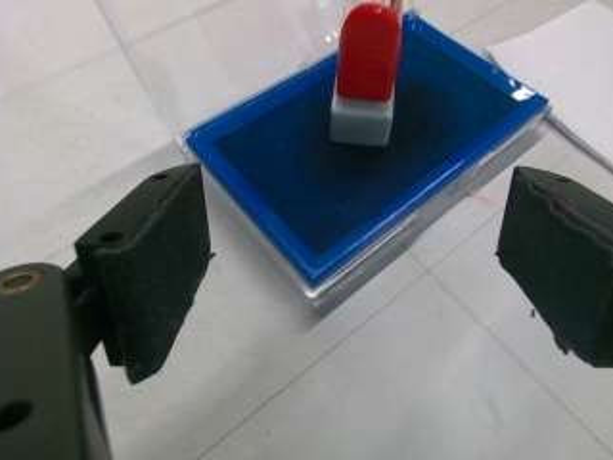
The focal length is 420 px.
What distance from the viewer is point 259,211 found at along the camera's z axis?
149 millimetres

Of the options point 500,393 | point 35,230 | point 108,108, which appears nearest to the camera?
point 500,393

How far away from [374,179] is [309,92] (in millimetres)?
54

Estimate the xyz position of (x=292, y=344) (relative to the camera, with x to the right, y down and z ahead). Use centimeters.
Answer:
(-0.5, 3.8, 13.9)

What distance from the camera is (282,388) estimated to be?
0.132m

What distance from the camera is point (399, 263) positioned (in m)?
0.154

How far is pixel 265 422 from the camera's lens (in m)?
0.128

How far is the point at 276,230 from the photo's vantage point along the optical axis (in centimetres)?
14.5

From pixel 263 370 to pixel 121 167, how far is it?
4.20 inches

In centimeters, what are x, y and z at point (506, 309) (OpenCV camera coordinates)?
(7.1, 2.8, 14.3)

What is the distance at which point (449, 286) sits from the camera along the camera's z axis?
0.487ft

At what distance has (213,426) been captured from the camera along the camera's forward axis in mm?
128

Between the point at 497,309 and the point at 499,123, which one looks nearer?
the point at 497,309

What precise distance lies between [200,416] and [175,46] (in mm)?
184

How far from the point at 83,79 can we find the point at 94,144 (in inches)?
1.83

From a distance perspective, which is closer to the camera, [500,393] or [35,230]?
[500,393]

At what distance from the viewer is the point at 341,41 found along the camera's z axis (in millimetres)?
132

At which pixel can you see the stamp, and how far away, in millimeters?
[366,73], 139 millimeters
